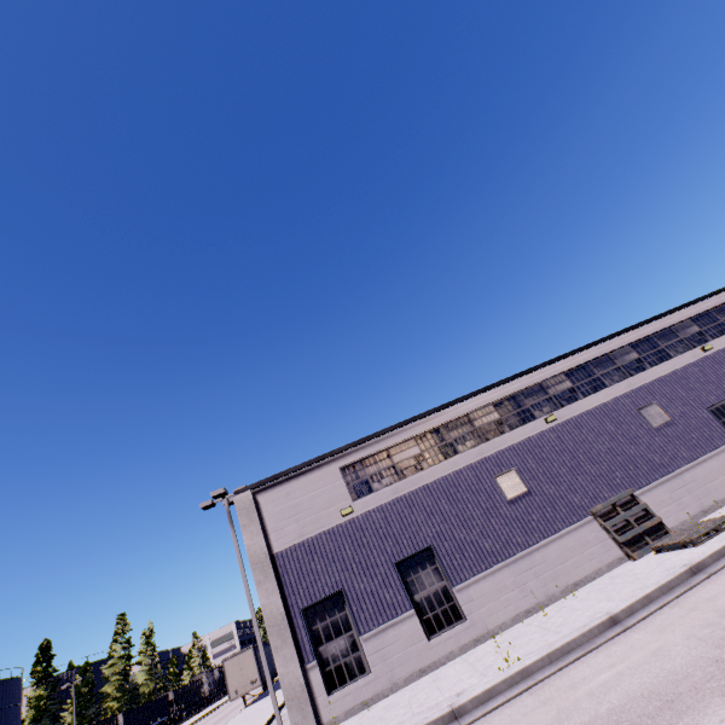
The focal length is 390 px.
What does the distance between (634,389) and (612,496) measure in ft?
17.4

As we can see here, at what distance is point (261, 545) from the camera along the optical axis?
13836 mm

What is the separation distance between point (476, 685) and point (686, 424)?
47.1 feet

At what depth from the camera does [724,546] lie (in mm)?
10024

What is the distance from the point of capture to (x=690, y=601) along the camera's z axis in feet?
27.6

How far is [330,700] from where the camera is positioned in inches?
460

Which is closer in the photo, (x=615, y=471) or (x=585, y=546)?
(x=585, y=546)

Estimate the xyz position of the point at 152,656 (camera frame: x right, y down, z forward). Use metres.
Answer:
(-40.15, 56.44, 72.38)

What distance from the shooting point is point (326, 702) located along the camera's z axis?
1164 cm

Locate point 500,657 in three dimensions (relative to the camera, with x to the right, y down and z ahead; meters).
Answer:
(3.57, 7.70, 9.99)

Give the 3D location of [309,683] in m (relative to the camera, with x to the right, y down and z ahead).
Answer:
(-1.66, 10.05, 11.90)

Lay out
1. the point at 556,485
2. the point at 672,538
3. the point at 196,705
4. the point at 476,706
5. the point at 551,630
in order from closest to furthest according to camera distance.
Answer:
the point at 476,706 < the point at 551,630 < the point at 672,538 < the point at 556,485 < the point at 196,705

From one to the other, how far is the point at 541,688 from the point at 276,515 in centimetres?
973

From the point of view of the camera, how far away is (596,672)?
7294 millimetres

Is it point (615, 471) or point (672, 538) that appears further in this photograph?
point (615, 471)

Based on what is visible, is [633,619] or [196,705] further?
[196,705]

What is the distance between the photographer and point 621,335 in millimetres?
19085

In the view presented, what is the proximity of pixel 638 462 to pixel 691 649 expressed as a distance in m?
10.8

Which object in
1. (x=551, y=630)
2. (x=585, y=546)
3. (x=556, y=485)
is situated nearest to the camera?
(x=551, y=630)

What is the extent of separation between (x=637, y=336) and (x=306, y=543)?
18.0 metres

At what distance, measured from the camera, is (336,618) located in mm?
12943

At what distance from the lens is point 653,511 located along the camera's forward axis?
14241 mm

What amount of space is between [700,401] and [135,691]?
87.5m
